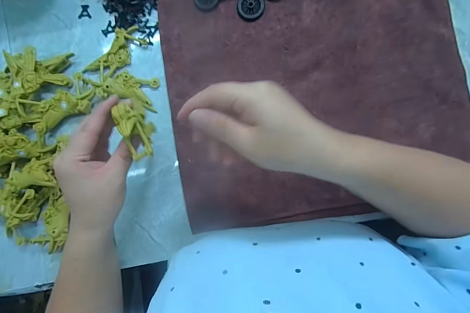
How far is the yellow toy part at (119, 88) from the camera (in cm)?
37.4
